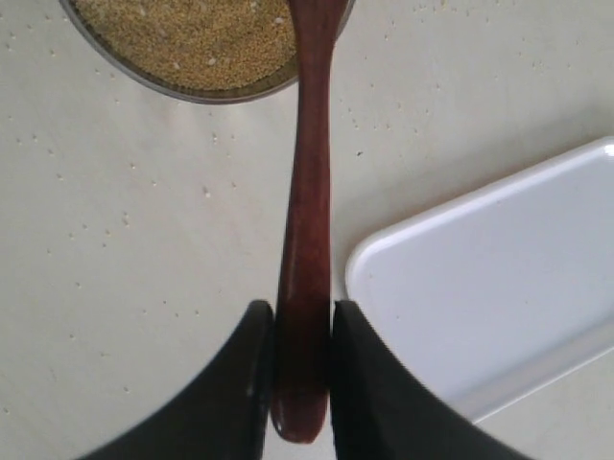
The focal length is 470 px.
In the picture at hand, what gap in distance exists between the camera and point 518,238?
0.378 metres

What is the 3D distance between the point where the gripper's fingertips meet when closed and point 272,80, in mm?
155

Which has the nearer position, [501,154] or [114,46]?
[114,46]

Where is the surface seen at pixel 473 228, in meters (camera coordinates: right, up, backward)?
(0.129, -0.015, -0.363)

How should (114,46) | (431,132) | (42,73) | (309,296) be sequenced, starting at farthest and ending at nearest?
(431,132), (42,73), (114,46), (309,296)

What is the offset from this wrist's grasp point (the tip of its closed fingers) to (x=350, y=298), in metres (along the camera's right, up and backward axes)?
(0.033, -0.033, -0.222)

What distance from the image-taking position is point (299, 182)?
0.369 feet

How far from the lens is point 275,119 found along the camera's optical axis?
297mm

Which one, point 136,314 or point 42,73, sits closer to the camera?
point 42,73

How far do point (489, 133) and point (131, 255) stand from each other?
26.2cm

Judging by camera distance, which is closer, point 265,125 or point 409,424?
point 409,424

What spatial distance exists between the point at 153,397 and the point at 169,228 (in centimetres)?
11.6

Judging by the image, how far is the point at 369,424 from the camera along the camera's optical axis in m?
0.069

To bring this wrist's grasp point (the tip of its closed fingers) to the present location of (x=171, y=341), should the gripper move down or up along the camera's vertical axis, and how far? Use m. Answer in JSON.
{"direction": "down", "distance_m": 0.054}

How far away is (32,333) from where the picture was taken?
0.926ft

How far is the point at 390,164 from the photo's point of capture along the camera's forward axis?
33.0 cm

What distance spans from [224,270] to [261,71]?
133 millimetres

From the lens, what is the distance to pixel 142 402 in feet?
1.027

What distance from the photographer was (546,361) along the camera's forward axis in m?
0.420

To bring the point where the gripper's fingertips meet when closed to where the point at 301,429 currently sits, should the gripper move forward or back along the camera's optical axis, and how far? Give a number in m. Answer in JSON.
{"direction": "back", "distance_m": 0.019}

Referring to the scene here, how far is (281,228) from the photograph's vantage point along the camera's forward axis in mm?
316

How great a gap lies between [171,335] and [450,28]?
0.275 metres

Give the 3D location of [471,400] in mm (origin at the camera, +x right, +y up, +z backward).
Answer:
(140, -161, -403)

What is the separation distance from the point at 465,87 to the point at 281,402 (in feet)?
0.950

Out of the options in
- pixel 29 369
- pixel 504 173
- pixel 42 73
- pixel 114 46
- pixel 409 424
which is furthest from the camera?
pixel 504 173

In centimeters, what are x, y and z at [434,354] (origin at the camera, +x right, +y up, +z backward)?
(10.3, -11.6, -37.9)

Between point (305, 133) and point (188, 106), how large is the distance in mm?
182
